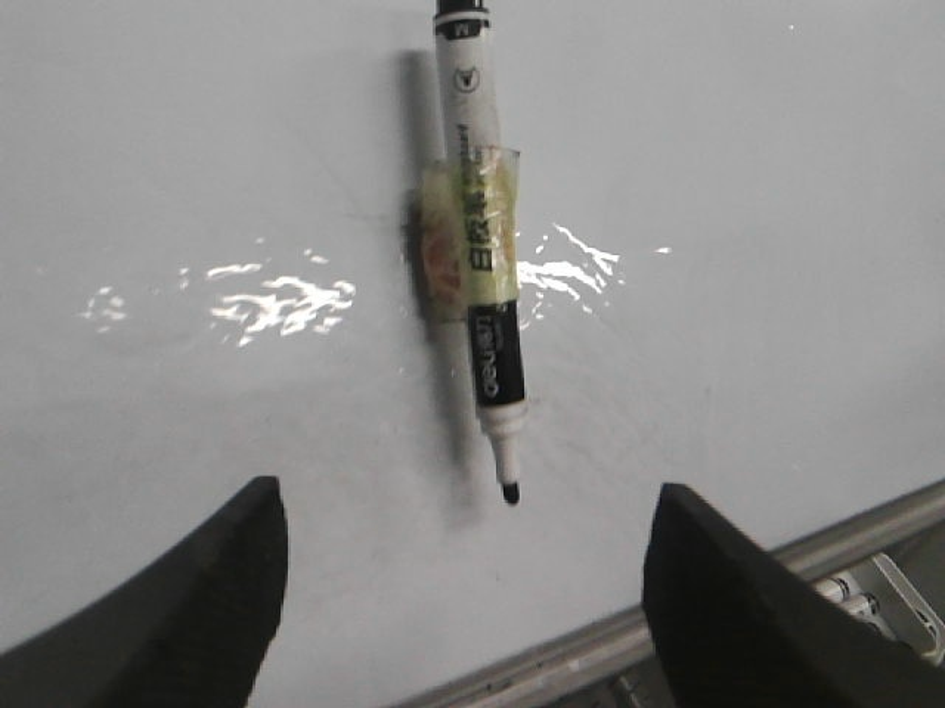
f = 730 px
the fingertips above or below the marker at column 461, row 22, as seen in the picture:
below
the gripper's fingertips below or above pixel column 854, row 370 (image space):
below
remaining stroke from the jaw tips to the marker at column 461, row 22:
10 centimetres
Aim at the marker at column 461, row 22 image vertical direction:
up
